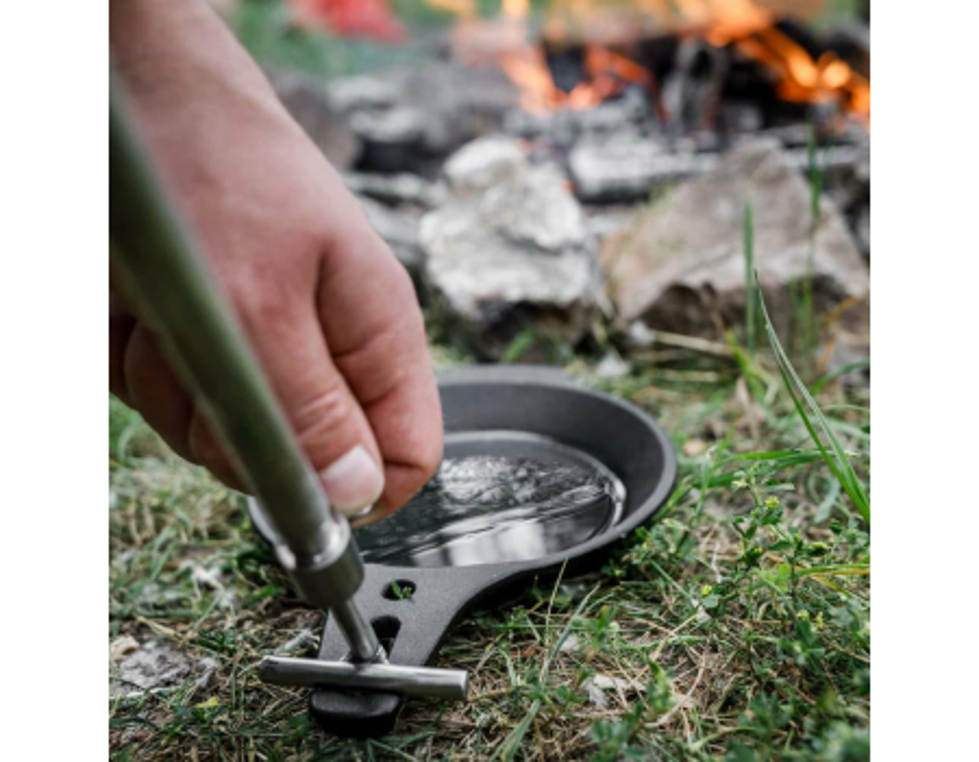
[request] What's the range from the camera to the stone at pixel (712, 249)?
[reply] 80.9 cm.
